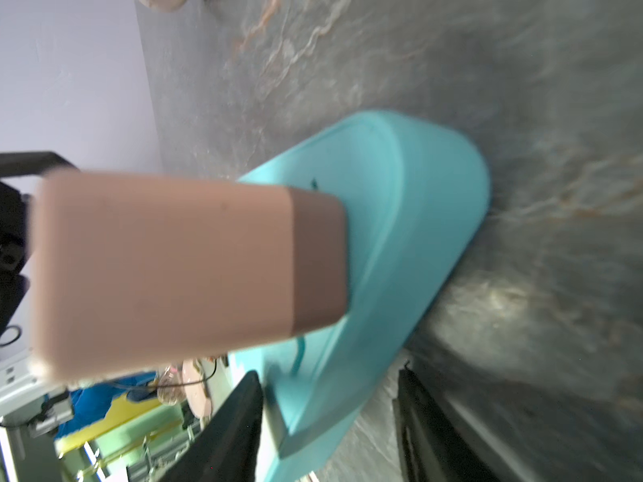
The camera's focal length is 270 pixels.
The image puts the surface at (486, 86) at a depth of 61 millimetres.
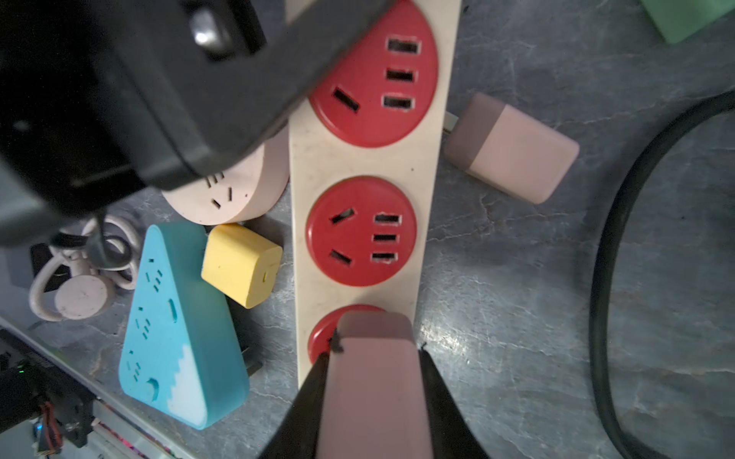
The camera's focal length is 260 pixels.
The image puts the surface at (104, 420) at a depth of 298 millimetres.
